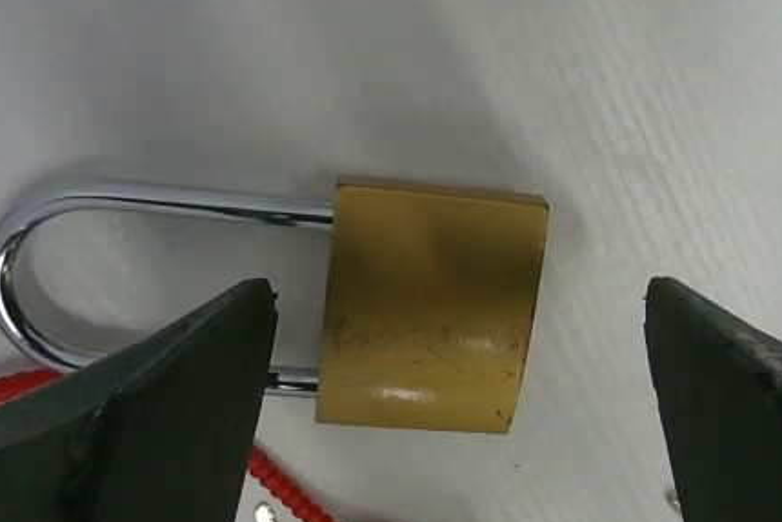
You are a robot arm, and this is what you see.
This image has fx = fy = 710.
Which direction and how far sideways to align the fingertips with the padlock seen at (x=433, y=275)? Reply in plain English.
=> Roughly 0.2in left.
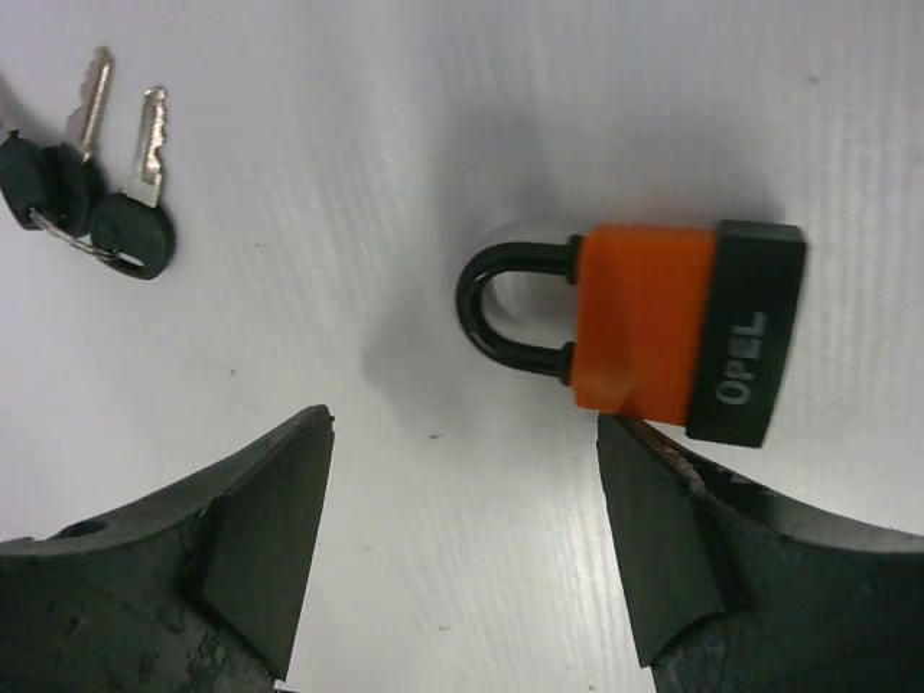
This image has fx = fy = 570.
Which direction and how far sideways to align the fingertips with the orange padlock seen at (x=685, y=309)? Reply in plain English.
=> Roughly 1.7in right.
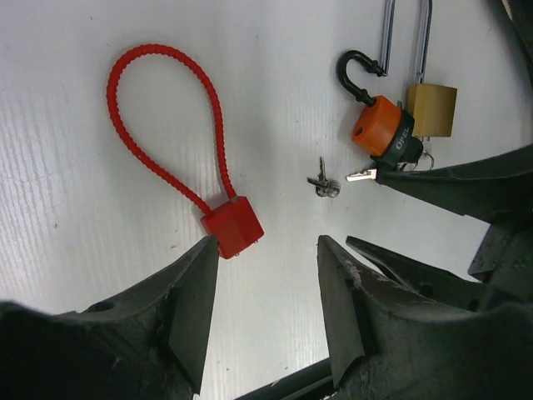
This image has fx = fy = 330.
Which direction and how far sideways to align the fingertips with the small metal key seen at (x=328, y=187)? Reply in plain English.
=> Roughly 1.9in right.
